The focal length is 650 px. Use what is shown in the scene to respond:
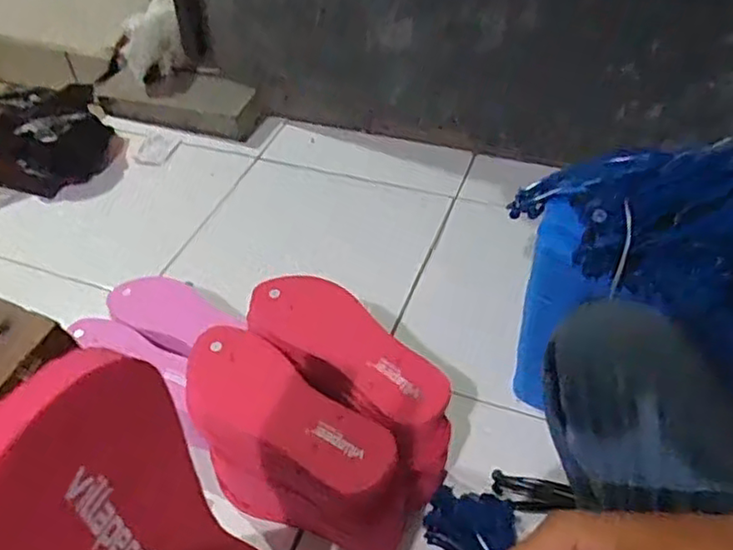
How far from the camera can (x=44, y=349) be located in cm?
23.4

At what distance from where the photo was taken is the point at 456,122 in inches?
47.64

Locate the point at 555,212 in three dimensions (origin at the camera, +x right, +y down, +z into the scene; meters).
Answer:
(0.190, -0.063, 0.667)

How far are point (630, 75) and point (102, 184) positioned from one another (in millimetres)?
923

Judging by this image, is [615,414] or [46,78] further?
[46,78]

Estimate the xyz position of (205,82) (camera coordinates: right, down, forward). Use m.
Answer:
(-0.329, -0.393, 1.313)

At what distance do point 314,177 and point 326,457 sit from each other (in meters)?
0.707

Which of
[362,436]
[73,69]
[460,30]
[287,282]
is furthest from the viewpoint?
[73,69]

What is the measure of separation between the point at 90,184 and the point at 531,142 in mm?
818

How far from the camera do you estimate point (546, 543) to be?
316mm

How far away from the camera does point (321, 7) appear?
107.7cm

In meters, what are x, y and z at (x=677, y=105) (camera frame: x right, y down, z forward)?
(0.474, -0.259, 1.020)

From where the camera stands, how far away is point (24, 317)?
0.238m

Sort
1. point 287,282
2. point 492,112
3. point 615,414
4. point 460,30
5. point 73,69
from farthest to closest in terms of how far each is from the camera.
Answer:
point 73,69 > point 492,112 > point 460,30 > point 287,282 > point 615,414

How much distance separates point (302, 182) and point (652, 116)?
1.954ft

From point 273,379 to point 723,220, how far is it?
0.441 m

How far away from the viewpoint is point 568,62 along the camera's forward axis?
1.046 meters

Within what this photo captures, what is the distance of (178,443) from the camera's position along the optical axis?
0.217 m

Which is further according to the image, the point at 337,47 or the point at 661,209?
the point at 337,47

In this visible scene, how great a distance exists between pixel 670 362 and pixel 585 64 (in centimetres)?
68.6

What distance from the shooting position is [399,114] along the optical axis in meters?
1.198

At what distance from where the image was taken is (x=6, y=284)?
1.039 metres

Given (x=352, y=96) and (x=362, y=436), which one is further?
(x=352, y=96)
